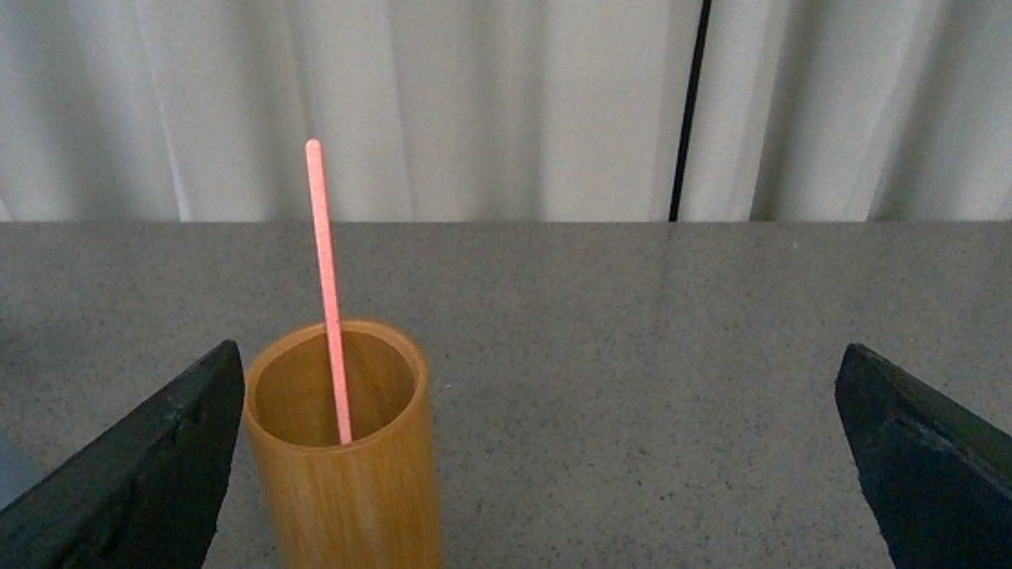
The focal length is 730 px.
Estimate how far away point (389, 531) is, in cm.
30.0
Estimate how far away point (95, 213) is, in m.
0.699
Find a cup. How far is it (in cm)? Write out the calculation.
Pixel: (353, 508)
Edges: (263, 481), (433, 468)
Apparent size = √((433 − 263)² + (481 − 468)²) = 170 px
Physical size ≈ 7.1 cm
Distance = focal length × physical size / apparent size = 730 × 7.1 / 170 = 30.5 cm
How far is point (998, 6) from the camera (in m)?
0.569
